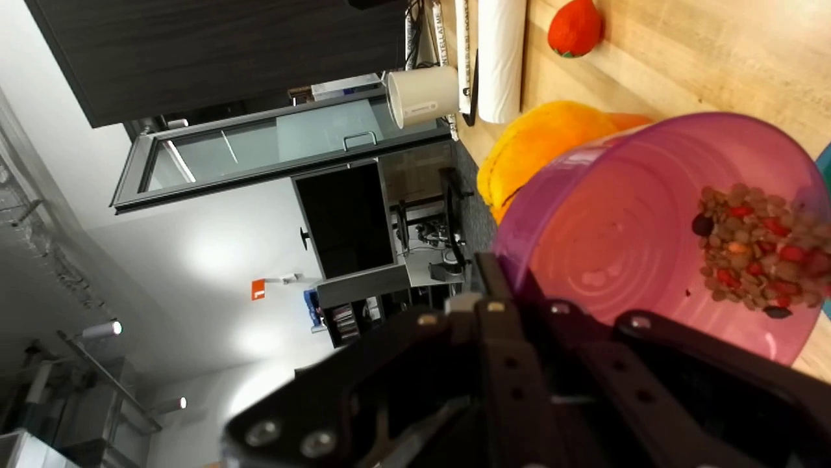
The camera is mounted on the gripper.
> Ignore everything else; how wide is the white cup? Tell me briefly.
88 mm or so.
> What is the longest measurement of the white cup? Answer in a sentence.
It's about 126 mm long.
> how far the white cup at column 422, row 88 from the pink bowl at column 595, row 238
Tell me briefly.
Just about 660 mm.
